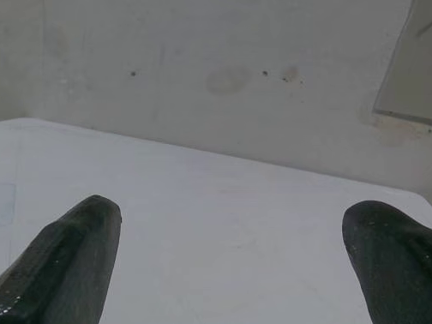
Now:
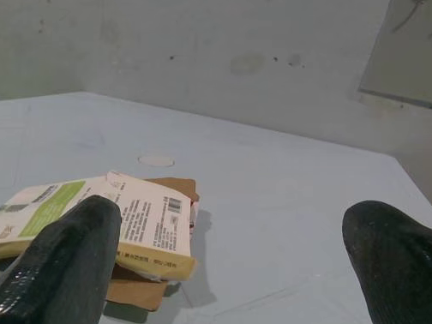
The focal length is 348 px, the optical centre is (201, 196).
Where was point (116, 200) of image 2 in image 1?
out of view
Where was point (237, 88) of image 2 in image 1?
[217, 111]
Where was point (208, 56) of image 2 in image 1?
[180, 71]
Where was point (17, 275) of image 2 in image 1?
on the gripper
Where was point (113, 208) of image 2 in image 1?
on the gripper
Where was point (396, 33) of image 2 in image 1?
[422, 37]
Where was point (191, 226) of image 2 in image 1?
out of view
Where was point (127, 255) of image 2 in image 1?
out of view
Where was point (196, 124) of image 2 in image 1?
[165, 160]
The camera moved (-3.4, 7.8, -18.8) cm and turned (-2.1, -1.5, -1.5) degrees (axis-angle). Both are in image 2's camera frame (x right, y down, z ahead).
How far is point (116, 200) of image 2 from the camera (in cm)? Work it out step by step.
Match in image 1: out of view, so can't triangulate
Depth by eye ≈ 27.9 cm
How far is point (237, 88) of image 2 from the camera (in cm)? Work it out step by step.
Match in image 1: (217, 111)
Lens distortion: small
Without the rotation = (217, 111) rotated by (2.1, 1.5, 1.5) degrees = (229, 98)
Disparity in y = 98 − 88 = 10 px
Pixels from centre = 98 − 196 = -98 px
Depth = (focal length × move down − pixels from centre × move ahead) ÷ disparity = (348 × 7.8 − (-98) × (-18.8)) ÷ 10 = (2714.4 − 1842.4) ÷ 10 = 872 ÷ 10 = 87.2 cm
